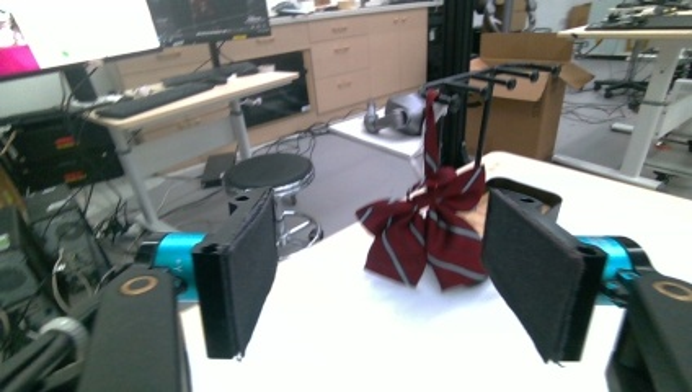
**Question:** Could you tell me how far apart the spot at (343, 335) and the spot at (92, 245) really are?
**Answer:** 143 centimeters

**Question:** What's the range from the camera to the spot at (306, 38)?
**Answer:** 264 centimeters

**Question:** What depth would a depth sensor at the camera report for the spot at (31, 128)?
**Answer:** 200 centimeters

